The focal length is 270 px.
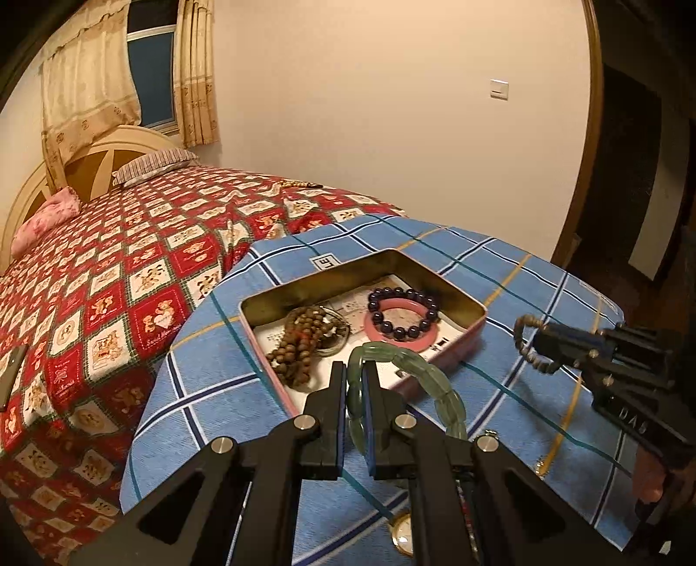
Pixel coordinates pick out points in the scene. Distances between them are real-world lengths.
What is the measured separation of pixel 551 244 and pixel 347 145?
131.9 centimetres

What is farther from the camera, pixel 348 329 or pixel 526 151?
pixel 526 151

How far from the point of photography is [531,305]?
0.306 metres

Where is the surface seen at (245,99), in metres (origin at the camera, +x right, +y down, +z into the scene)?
(-0.930, -1.777, 1.753)

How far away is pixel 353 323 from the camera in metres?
0.285

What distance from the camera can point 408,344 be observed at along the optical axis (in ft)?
0.822

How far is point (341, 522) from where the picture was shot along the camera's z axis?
0.132m

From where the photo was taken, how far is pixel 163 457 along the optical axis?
0.144m

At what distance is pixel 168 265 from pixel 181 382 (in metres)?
0.260

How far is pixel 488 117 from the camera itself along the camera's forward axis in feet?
2.991

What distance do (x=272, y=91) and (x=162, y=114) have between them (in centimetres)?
91.9

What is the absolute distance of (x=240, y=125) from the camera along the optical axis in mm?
1872

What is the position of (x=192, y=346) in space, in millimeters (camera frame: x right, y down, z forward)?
(-164, 48, 241)

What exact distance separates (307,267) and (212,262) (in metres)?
0.169

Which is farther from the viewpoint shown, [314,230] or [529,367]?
[314,230]

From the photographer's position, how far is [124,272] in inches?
13.83

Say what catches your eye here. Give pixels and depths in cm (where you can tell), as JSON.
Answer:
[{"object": "pale green jade bangle", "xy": [440, 383]}, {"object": "open pink metal tin", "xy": [472, 338], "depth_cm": 23.3}]

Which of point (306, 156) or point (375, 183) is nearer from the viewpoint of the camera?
point (375, 183)
